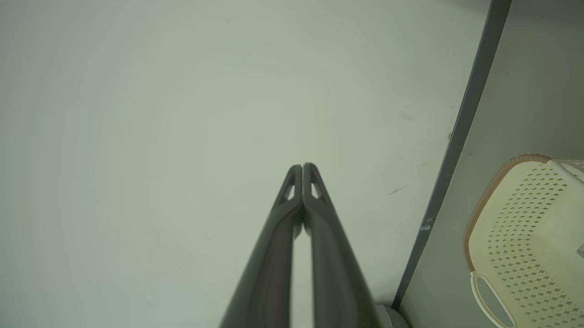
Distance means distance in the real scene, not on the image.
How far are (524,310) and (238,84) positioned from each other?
26.64 inches

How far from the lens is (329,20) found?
1.426 ft

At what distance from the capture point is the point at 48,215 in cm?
58.4

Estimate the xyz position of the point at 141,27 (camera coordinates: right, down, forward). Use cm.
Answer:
(-27.1, -24.8, 40.2)

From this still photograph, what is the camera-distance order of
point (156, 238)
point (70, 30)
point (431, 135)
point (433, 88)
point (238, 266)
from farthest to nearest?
point (238, 266) > point (156, 238) > point (431, 135) > point (433, 88) > point (70, 30)

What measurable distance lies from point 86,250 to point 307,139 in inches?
29.41

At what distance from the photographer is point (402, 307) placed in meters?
1.119

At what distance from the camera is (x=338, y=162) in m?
0.634

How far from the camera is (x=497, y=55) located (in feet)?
1.616

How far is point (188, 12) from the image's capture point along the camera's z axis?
403mm

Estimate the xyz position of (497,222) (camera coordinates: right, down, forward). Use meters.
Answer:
(0.391, 0.112, 0.425)

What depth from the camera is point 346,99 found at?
53.1cm

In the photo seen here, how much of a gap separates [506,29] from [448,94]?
0.536 feet

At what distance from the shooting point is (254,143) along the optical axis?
0.573 m

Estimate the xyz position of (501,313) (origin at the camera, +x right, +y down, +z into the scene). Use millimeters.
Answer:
(508, 362, 530)

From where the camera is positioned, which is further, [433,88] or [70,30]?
[433,88]

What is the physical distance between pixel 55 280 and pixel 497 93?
4.610ft

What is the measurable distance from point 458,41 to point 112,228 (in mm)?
984

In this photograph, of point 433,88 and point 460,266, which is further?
point 460,266

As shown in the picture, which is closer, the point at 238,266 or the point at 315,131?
the point at 315,131

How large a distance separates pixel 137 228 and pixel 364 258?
31.67 inches

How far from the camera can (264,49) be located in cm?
45.4

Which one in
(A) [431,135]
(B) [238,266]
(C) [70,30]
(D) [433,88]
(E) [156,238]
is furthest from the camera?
(B) [238,266]
